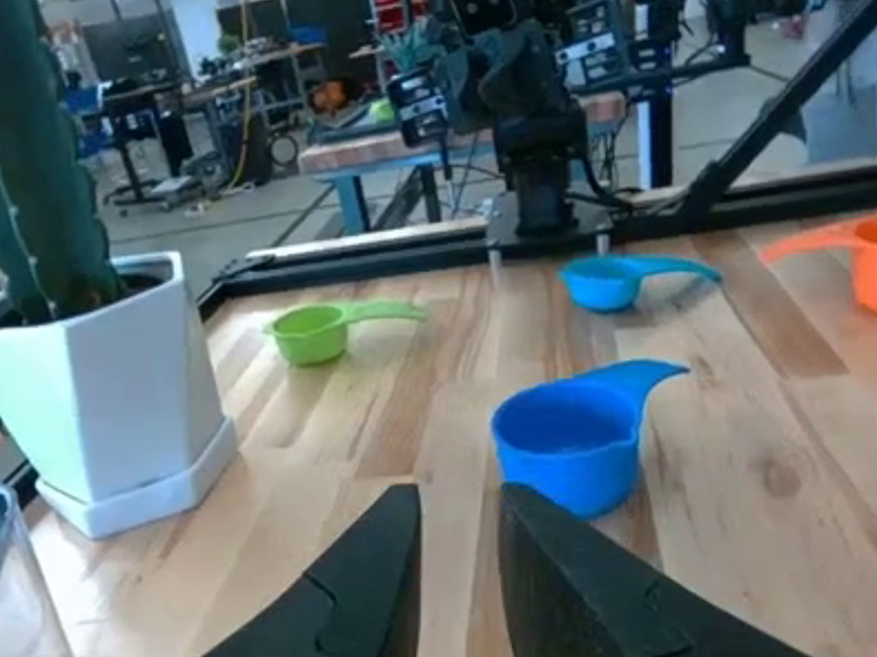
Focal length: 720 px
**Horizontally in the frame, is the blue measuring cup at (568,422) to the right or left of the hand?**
right

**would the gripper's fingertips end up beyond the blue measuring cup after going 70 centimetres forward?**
yes

